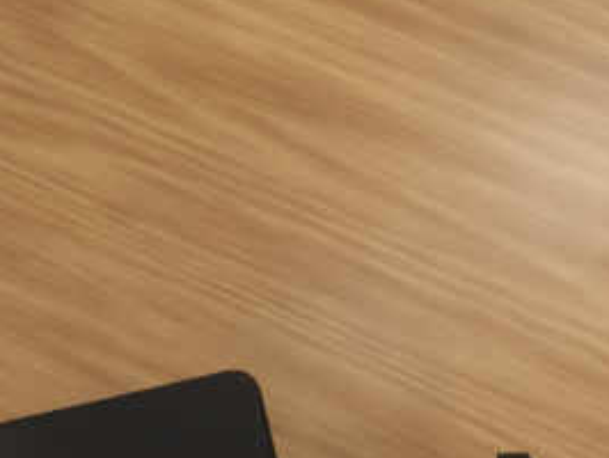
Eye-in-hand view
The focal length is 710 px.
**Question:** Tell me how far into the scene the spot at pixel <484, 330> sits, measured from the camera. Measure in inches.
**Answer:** ~9.7 in

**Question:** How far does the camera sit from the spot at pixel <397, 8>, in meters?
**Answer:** ~0.261 m

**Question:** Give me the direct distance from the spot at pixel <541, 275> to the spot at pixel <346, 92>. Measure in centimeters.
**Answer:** ~9.7 cm

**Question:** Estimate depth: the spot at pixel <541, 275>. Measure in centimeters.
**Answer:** ~24.4 cm

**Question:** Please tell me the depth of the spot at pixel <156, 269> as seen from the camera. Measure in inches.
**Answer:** ~10.8 in

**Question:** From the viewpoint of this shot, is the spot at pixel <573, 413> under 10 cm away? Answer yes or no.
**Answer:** no

